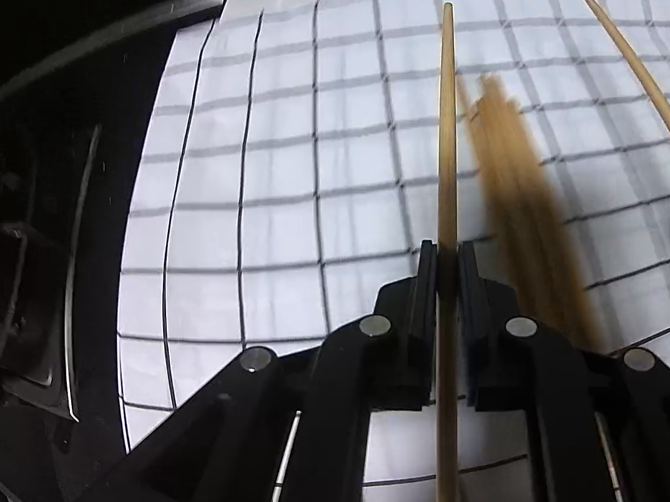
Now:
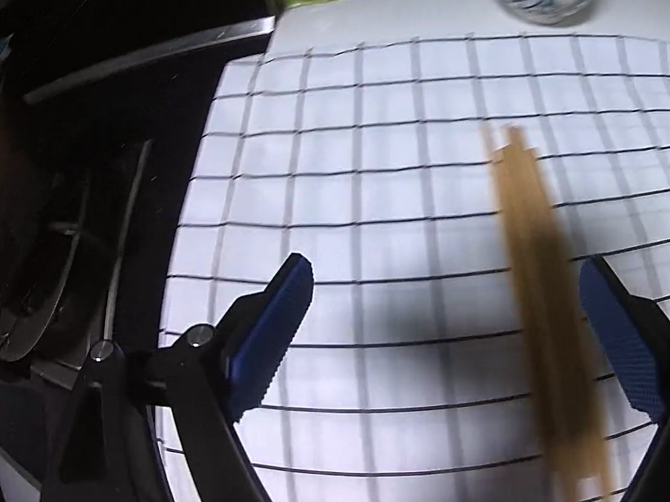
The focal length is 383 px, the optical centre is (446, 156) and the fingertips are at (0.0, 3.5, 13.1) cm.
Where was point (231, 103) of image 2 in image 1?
[180, 75]
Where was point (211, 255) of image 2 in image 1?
[162, 244]
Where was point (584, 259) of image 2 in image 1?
[580, 220]
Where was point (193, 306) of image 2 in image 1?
[145, 302]
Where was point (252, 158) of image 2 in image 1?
[202, 132]
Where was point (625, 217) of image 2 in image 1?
[621, 172]
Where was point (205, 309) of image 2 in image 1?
[159, 305]
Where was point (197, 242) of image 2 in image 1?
[146, 230]
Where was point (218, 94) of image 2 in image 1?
[167, 67]
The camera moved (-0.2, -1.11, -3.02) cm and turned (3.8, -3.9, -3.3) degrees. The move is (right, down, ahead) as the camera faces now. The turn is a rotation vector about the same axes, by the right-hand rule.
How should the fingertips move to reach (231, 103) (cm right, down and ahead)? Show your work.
Match in image 1: (180, 75)
Lens distortion: too large to triangulate
Depth ≈ 28.0 cm
Right of the camera ≈ -17.8 cm
Down from the camera ≈ -4.4 cm
From the fingertips = (right, down, depth) - fingertips = (-17.8, -4.4, 28.0) - (0.0, 3.5, 13.1) = (-17.8, -7.9, 14.9) cm
Between the fingers? no
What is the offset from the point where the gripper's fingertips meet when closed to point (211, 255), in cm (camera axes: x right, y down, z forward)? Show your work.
Match in image 1: (162, 244)
Lens distortion: too large to triangulate
Depth ≈ 21.1 cm
Right of the camera ≈ -15.4 cm
Down from the camera ≈ 6.5 cm
From the fingertips = (right, down, depth) - fingertips = (-15.4, 6.5, 21.1) - (0.0, 3.5, 13.1) = (-15.4, 3.0, 8.0) cm
Between the fingers? no
